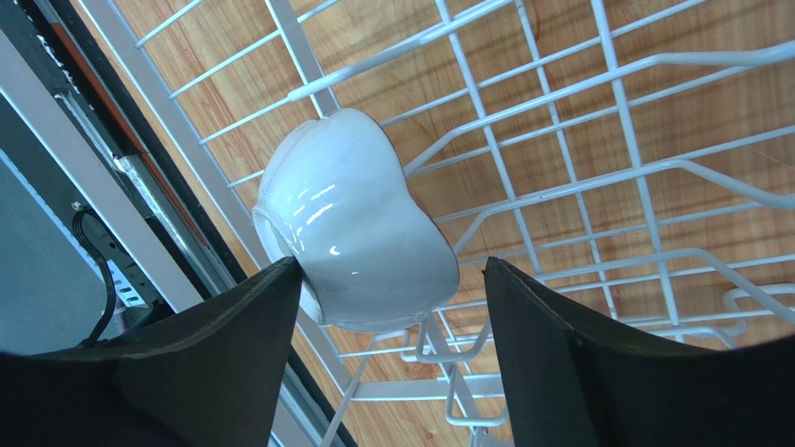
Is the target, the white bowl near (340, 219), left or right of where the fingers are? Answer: Left
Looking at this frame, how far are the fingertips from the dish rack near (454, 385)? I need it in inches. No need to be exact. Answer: 3 inches
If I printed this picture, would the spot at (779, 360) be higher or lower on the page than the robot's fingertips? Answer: Lower
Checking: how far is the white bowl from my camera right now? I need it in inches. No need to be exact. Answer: 5 inches
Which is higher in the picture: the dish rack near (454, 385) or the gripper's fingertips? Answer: The gripper's fingertips
